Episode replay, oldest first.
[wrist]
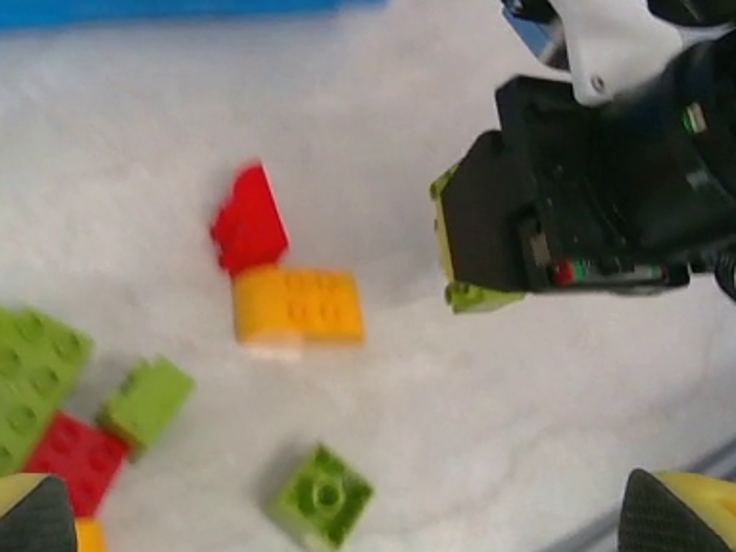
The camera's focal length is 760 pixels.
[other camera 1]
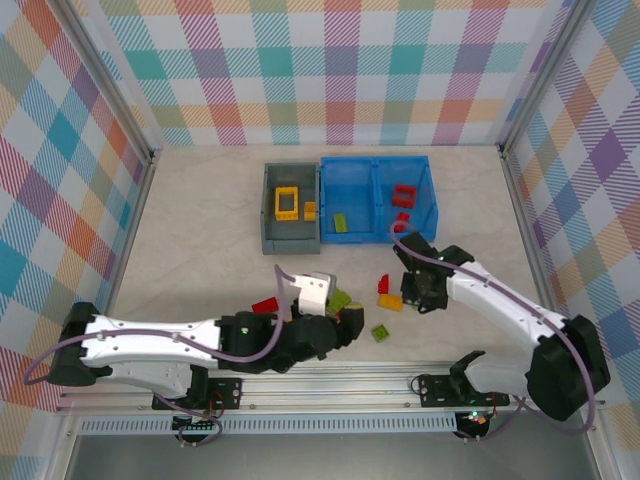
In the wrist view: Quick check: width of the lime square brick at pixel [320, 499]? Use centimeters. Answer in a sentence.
Side to side, the width of the lime square brick at pixel [320, 499] is about 3.4 cm.

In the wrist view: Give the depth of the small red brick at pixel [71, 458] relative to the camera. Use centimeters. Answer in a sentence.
The small red brick at pixel [71, 458] lies at roughly 27.6 cm from the camera.

